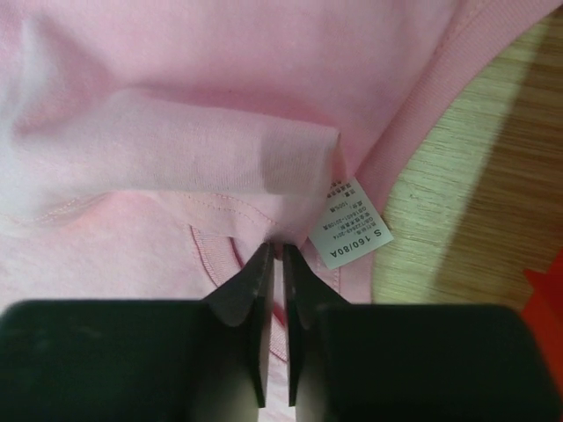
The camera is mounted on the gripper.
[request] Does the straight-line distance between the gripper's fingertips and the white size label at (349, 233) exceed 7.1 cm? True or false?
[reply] False.
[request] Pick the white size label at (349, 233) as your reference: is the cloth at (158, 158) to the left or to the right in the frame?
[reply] left
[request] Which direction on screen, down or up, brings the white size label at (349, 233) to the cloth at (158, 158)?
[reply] up
